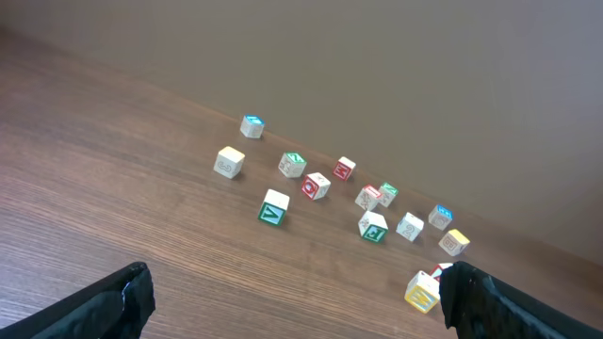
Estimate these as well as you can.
**Question:** If you're looking at the green-and-white cube at pixel (371, 224) in the image and want to look at the cream cube at pixel (229, 161) next, which way do you shift your gaze, right or left?
**Answer:** Left

**Question:** Which edge should a side-to-side scan start from, right or left, if the cream cube at pixel (229, 161) is meant to come ahead of the green-and-white cube at pixel (371, 224)?
**Answer:** Left

